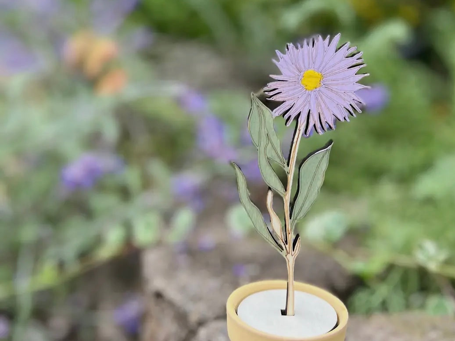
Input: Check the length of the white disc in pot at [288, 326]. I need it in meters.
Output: About 0.041 meters.
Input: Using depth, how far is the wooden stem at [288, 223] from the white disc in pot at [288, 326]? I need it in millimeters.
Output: About 42 millimeters.
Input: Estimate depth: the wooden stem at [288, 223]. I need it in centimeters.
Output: About 31.1 centimeters.
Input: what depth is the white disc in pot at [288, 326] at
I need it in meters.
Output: About 0.300 meters.
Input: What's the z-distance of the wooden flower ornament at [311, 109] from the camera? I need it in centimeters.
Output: About 29.2 centimeters.
